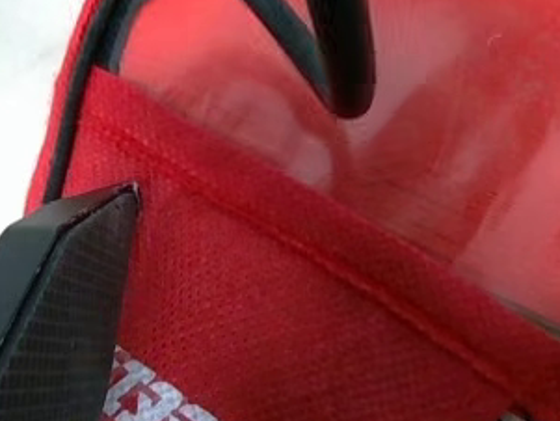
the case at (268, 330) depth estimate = 9.8 cm
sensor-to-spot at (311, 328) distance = 9.7 cm
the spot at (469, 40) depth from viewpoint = 10.9 cm
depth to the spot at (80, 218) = 8.3 cm
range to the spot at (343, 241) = 9.9 cm
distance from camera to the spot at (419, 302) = 9.4 cm
